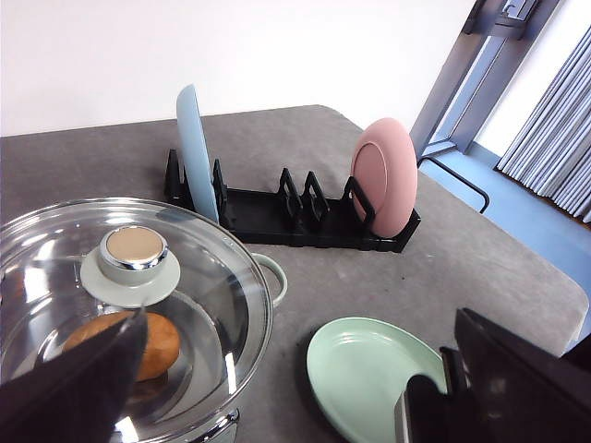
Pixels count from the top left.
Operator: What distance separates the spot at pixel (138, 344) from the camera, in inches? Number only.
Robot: 4
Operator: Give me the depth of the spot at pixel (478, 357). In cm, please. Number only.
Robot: 10
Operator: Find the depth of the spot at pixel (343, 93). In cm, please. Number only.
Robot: 128
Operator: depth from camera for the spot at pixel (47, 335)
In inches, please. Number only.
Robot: 16
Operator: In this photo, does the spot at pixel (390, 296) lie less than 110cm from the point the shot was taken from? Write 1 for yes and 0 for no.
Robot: 1
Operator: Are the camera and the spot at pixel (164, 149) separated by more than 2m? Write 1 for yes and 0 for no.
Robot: 0
